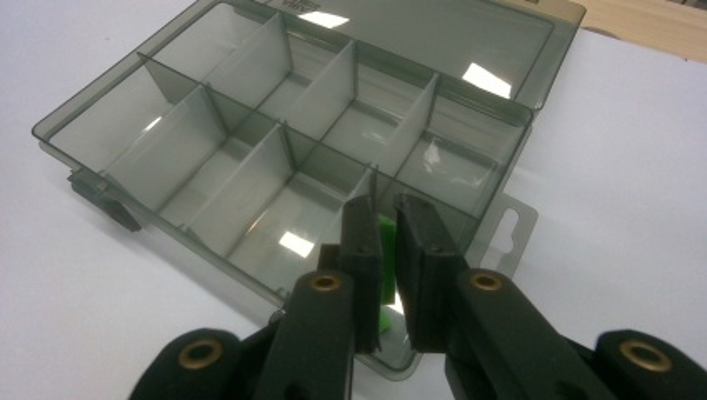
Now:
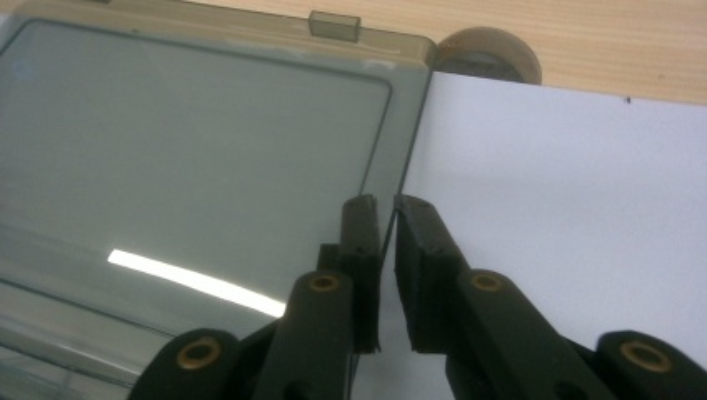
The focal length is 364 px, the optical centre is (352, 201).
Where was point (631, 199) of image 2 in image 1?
[683, 101]
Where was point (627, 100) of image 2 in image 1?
[685, 61]
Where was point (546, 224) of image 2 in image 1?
[633, 102]
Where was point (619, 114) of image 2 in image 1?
[681, 65]
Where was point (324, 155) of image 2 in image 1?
[507, 49]
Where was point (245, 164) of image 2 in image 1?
[460, 43]
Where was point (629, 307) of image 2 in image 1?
[678, 144]
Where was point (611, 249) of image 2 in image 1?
[670, 119]
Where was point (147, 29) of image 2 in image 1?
out of view
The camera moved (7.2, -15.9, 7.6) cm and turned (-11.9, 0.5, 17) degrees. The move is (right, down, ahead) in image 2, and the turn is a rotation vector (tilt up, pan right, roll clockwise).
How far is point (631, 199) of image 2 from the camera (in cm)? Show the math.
In image 1: (683, 101)
Lens distortion: small
Corrected for the turn = (683, 101) rotated by (11.9, -0.5, -17) degrees = (655, -91)
Disparity in y = -91 - 199 = -290 px
Pixels from centre = -91 - 201 = -292 px
Depth = (focal length * move down - pixels from centre * move ahead) / disparity = (364 * (-15.9) - (-292) * 7.6) / (-290) = (-5787.6 - (-2219.2)) / (-290) = -3568.4 / (-290) = 12.3 cm
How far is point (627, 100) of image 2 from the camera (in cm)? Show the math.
In image 1: (685, 61)
Lens distortion: small
Corrected for the turn = (685, 61) rotated by (11.9, -0.5, -17) degrees = (652, -141)
Disparity in y = -141 - 100 = -241 px
Pixels from centre = -141 - 201 = -342 px
Depth = (focal length * move down - pixels from centre * move ahead) / disparity = (364 * (-15.9) - (-342) * 7.6) / (-241) = (-5787.6 - (-2599.2)) / (-241) = -3188.4 / (-241) = 13.2 cm
